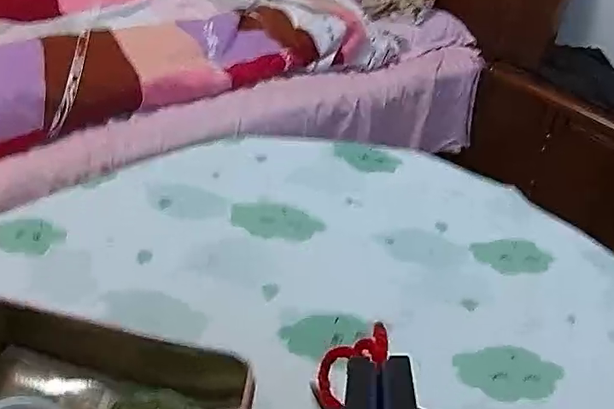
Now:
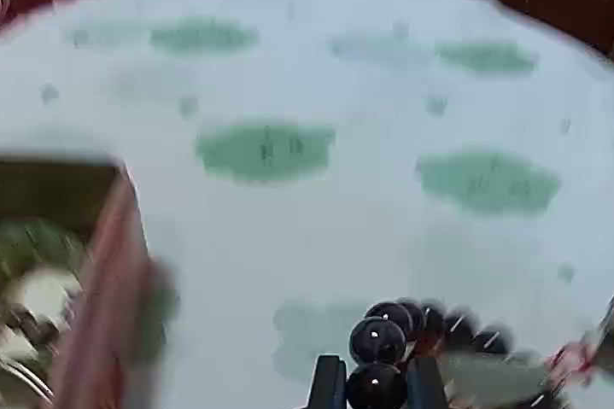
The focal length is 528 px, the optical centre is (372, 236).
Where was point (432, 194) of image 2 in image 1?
[464, 384]
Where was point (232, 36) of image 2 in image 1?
[302, 224]
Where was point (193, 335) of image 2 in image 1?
out of view
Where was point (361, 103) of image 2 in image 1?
[410, 300]
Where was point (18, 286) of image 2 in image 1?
out of view
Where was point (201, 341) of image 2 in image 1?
out of view
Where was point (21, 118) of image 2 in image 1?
[121, 276]
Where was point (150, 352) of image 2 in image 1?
out of view
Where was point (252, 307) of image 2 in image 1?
out of view
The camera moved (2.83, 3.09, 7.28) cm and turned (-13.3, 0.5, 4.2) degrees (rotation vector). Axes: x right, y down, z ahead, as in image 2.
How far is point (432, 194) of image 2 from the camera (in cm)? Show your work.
Match in image 1: (464, 384)
Lens distortion: too large to triangulate
Estimated depth ≈ 23.9 cm
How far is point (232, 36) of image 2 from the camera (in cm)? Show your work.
Match in image 1: (302, 224)
Lens distortion: too large to triangulate
Estimated depth ≈ 31.2 cm
